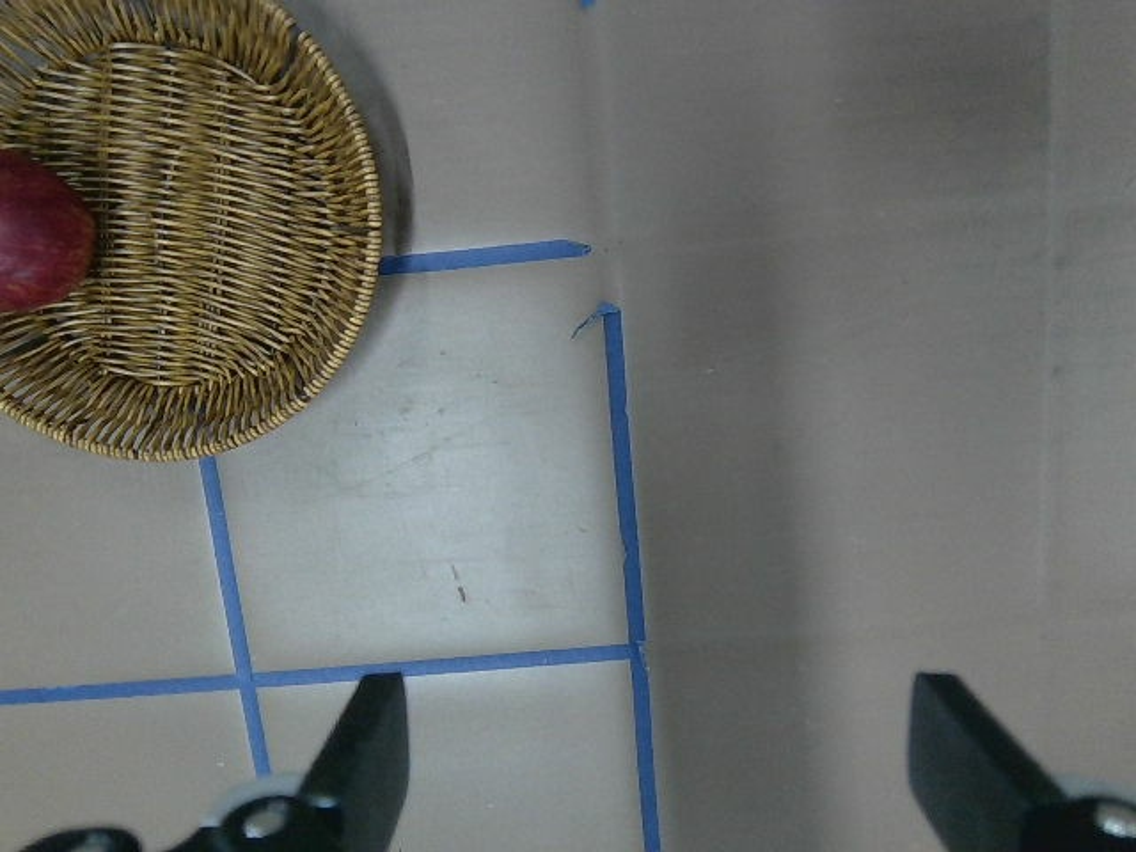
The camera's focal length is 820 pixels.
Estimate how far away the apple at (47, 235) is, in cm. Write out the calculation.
Physical span ≈ 6.5 cm
Opposite edges: (47, 169), (47, 304)
Span in pixels = 304 - 169 = 135 px
Depth = focal length * physical span / span in pixels = 820 * 6.5 / 135 = 39.5 cm
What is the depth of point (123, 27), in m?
0.417
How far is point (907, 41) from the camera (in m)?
0.427
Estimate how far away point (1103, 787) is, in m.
0.501
